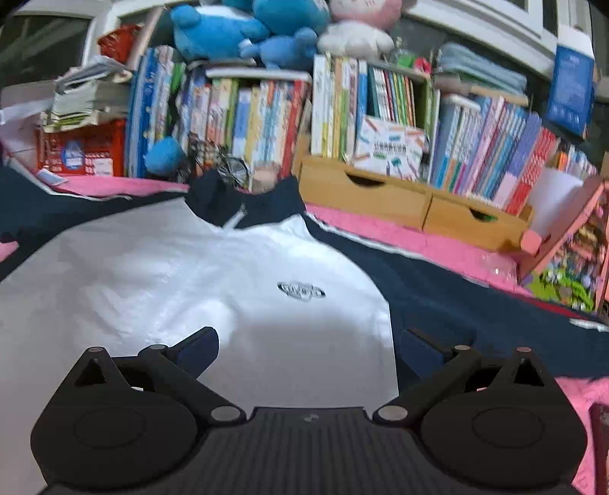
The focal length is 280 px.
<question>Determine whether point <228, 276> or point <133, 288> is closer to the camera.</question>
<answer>Point <133, 288>.</answer>
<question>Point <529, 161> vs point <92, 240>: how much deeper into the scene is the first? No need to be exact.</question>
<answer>About 0.17m.</answer>
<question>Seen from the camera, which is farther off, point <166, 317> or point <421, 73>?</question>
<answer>Point <421, 73>.</answer>
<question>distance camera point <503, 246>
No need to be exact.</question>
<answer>About 0.47m.</answer>
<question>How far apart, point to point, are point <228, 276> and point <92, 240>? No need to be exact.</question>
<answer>About 0.18m.</answer>
